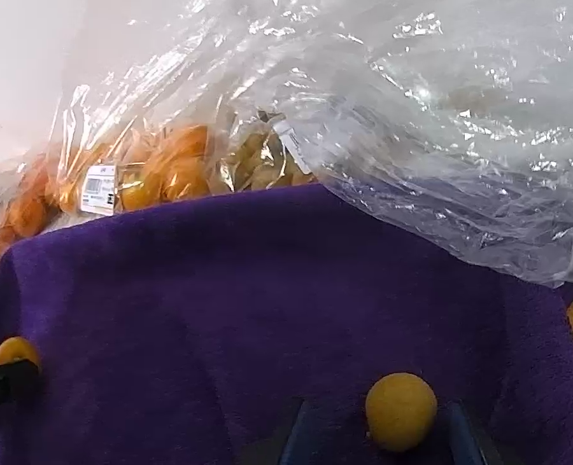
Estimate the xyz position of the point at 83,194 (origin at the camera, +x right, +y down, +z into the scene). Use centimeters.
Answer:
(-17.1, -3.9, 29.7)

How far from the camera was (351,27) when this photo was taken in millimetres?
189

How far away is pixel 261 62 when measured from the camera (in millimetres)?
236

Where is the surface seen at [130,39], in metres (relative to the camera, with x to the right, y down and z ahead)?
(-0.132, -0.158, 0.271)

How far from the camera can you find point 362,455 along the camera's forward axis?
0.115m

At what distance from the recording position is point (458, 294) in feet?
0.440

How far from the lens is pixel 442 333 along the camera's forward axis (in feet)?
0.439

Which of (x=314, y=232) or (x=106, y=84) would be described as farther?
(x=106, y=84)

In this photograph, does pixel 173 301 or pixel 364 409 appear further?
pixel 173 301

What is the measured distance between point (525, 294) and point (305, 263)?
0.322 ft

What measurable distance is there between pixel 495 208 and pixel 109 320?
20.0 centimetres

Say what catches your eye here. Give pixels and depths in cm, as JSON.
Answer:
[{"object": "small yellow fruit", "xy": [400, 411], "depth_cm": 10.7}]

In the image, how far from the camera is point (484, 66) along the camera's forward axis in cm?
15.1

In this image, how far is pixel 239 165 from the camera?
8.93 inches

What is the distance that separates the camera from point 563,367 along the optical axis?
0.086m

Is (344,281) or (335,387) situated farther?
(344,281)

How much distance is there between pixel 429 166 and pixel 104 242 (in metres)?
0.181

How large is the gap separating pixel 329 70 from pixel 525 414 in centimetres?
18.1
